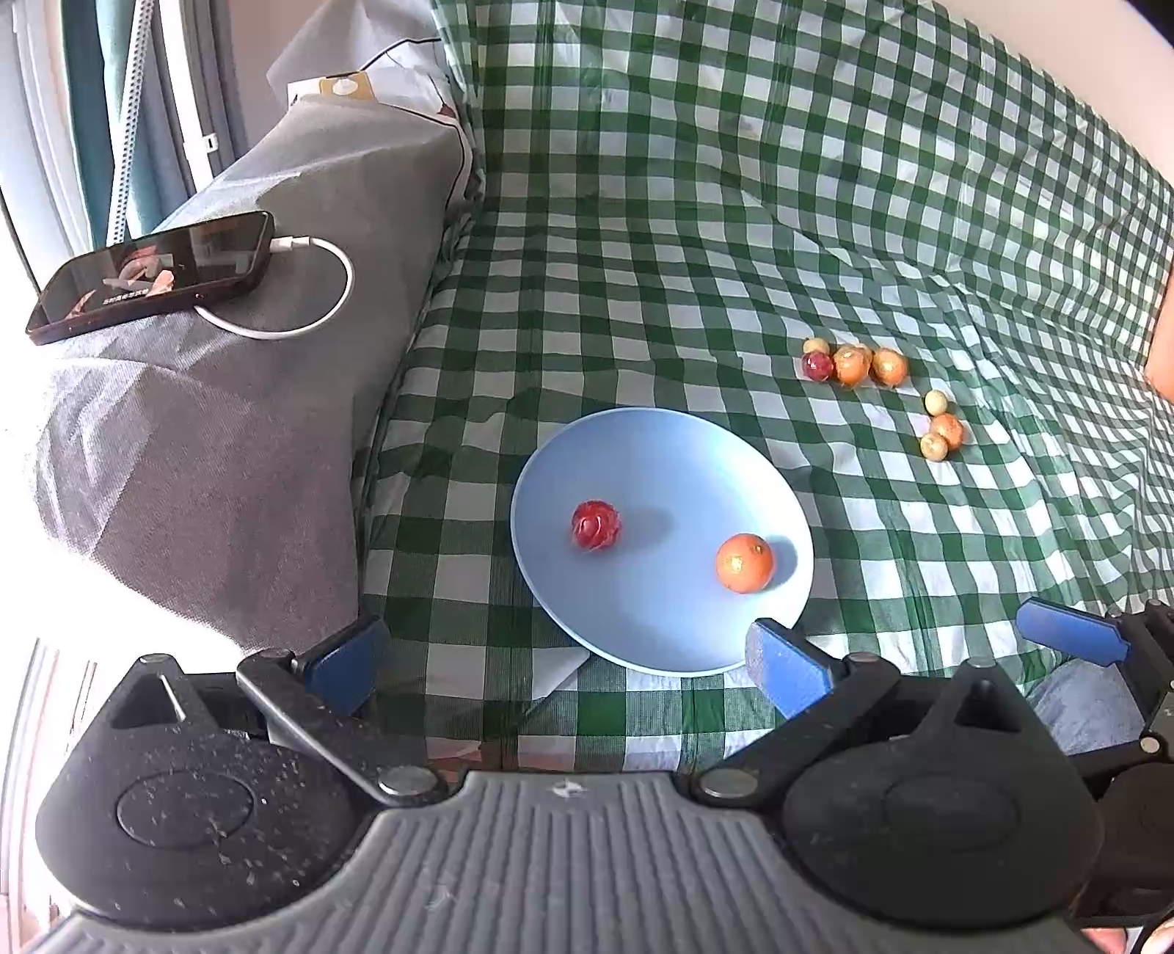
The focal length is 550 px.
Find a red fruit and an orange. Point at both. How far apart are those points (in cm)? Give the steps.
Red fruit: pixel (596, 525), depth ≈ 32.5 cm
Orange: pixel (745, 562), depth ≈ 31.7 cm
Offset across the image ≈ 9.3 cm
Depth offset = 32.5 - 31.7 = 0.8 cm
Straight-line distance = sqrt(offset across the image^2 + depth offset^2) = sqrt(9.3^2 + 0.8^2) = 9.3 cm
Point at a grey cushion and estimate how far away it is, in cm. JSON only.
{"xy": [220, 411], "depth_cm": 20.8}
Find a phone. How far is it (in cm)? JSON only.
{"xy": [152, 277], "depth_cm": 21.2}
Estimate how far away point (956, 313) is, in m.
0.57
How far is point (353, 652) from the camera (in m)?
0.11
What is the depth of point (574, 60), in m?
0.49
